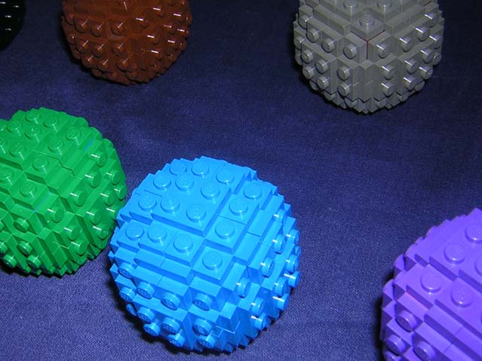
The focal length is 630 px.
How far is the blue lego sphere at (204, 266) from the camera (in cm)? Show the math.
Endpoints: (204, 157), (204, 350)
Real size ≈ 5.8 cm
Size in the image = 350 - 157 = 193 px
Depth = focal length × real size / size in the image = 630 × 5.8 / 193 = 18.9 cm
